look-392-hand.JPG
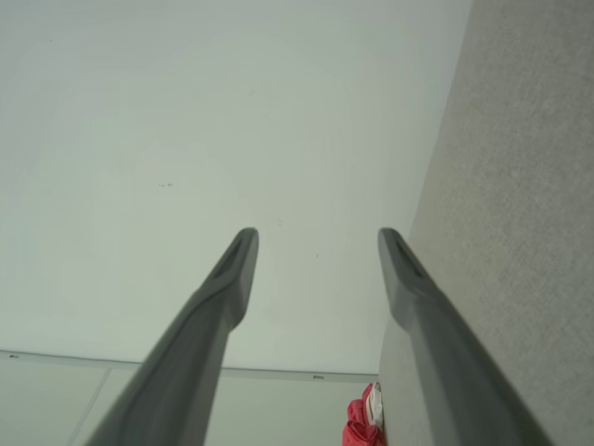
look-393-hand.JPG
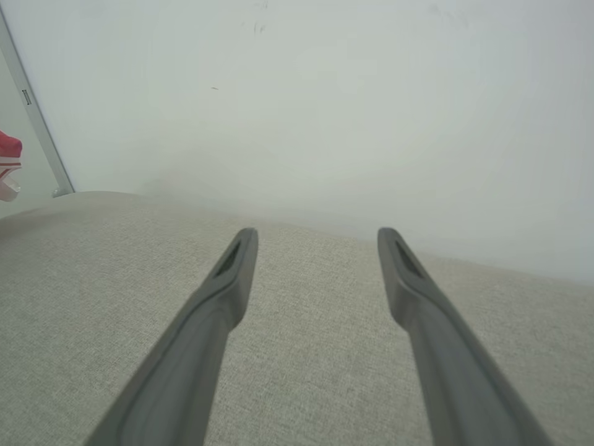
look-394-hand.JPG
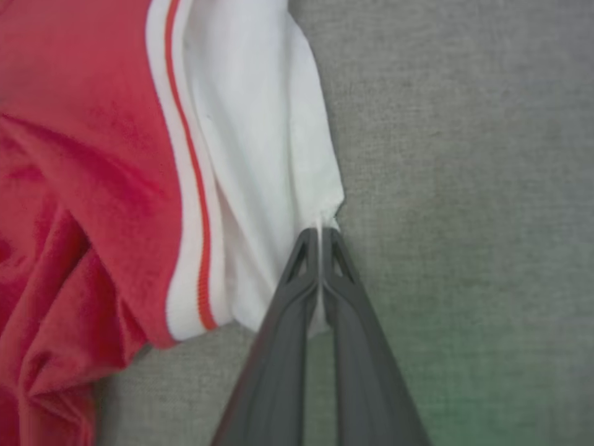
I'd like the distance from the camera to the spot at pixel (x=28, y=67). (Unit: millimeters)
129 mm

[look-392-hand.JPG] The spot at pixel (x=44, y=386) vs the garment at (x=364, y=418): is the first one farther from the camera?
Yes

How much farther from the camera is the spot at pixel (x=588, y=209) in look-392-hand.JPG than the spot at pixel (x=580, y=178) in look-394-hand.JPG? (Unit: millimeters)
56 mm

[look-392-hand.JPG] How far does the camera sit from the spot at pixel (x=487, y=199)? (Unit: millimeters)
242 mm

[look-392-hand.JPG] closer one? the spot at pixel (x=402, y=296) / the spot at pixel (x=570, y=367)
The spot at pixel (x=402, y=296)

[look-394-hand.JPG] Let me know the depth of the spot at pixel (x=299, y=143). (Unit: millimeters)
104 mm

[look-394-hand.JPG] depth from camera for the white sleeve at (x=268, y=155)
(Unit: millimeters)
101 mm

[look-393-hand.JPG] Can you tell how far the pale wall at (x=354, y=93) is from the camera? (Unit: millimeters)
453 mm

